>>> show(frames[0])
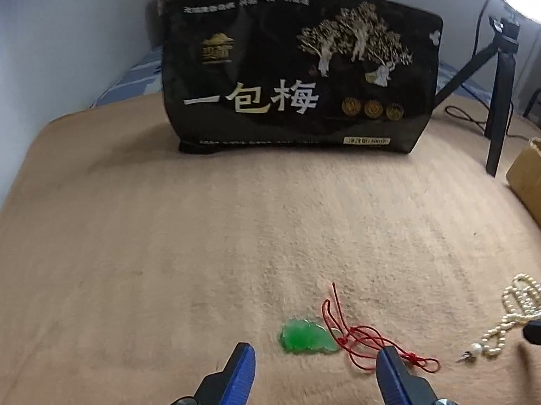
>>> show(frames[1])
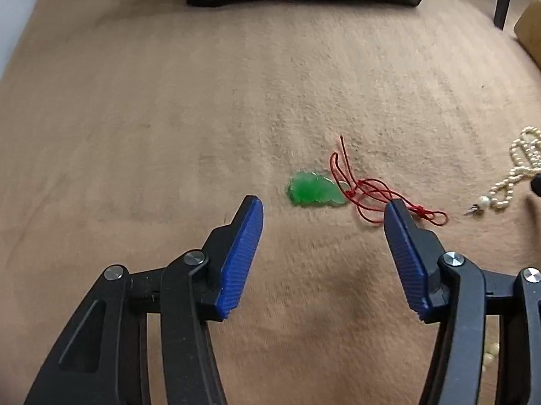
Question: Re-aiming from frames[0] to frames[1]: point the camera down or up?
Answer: Down

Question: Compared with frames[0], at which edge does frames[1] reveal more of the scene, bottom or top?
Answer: Bottom

